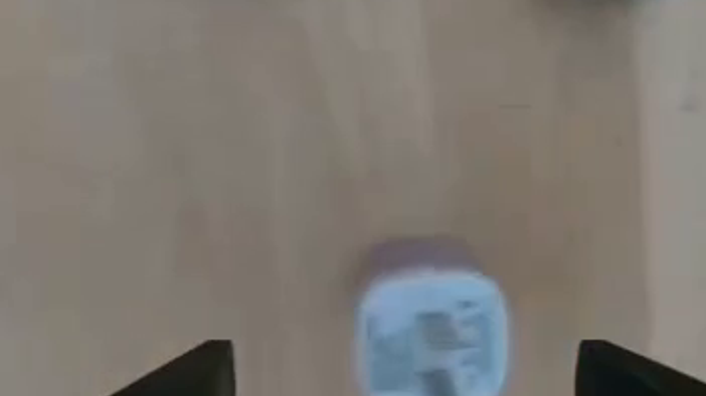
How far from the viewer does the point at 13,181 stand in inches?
6.02

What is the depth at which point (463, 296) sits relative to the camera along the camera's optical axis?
12.4 cm

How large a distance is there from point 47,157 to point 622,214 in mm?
136

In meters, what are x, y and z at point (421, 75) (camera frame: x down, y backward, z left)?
(-0.027, -0.151, -0.015)

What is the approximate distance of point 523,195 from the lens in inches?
6.11

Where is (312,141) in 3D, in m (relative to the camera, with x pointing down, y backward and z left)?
(-0.013, -0.153, 0.009)

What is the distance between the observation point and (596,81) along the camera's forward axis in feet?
0.497

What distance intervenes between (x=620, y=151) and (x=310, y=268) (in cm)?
7.8

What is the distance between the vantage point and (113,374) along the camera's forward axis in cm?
16.1

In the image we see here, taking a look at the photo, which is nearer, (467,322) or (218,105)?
(467,322)

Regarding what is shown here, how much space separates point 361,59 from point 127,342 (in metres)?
0.089

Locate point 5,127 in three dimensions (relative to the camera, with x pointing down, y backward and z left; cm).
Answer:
(-1.6, -15.1, 8.1)

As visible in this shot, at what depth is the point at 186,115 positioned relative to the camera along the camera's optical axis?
151 mm

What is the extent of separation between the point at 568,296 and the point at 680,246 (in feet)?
0.096

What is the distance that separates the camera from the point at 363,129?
15.2 centimetres

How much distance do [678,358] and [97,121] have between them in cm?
15.3

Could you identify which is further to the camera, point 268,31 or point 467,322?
point 268,31

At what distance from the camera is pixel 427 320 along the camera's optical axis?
4.91 inches

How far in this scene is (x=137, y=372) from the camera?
16.1 centimetres

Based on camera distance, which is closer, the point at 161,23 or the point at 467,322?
the point at 467,322

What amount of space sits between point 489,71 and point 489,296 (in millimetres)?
54
